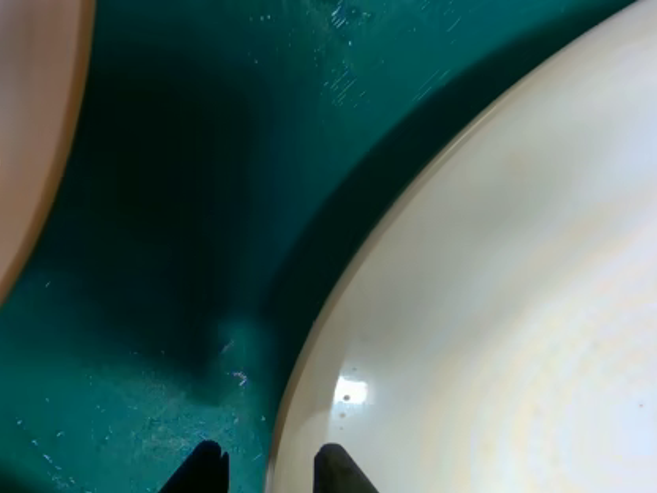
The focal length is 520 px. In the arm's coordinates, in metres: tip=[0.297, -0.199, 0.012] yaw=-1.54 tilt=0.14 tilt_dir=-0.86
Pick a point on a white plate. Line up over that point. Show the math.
White plate: pixel (533, 376)
Spot straight below the gripper: (260, 420)
Error right in the image ≈ 0.057 m
Error up in the image ≈ 0.009 m
Image right, in the arm's axes = (cos(yaw), sin(yaw)) = (cos(-1.54), sin(-1.54)) = (0.031, -1.000)
Image up, in the arm's axes = (-sin(yaw), cos(yaw)) = (1.000, 0.031)
Move = error right · image right + error up · image up = 0.057 · (0.031, -1.000) + 0.009 · (1.000, 0.031) = (0.011, -0.057) m
Goal = tip + move = (0.297, -0.199) + (0.011, -0.057) = (0.308, -0.256) m
Length of the move = √(0.011² + (-0.057)²) = 0.058 m
Already lined up (within 0.02 m)? 0.058 ≥ 0.02, so no
